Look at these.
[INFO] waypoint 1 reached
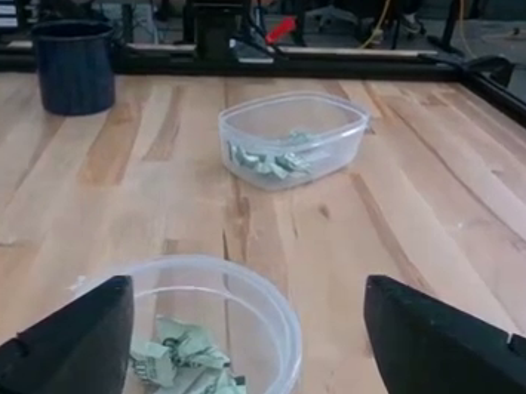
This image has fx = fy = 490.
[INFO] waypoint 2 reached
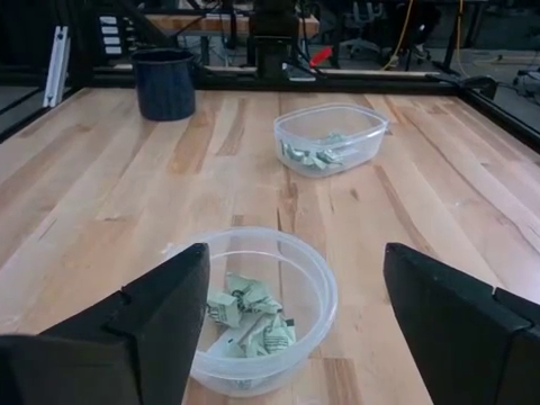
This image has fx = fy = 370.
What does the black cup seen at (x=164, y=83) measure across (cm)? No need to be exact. I'd estimate 8 centimeters.
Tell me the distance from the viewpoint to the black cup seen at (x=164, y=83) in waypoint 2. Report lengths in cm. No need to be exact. The camera is 53 centimeters from the black cup seen at (x=164, y=83) in waypoint 2.
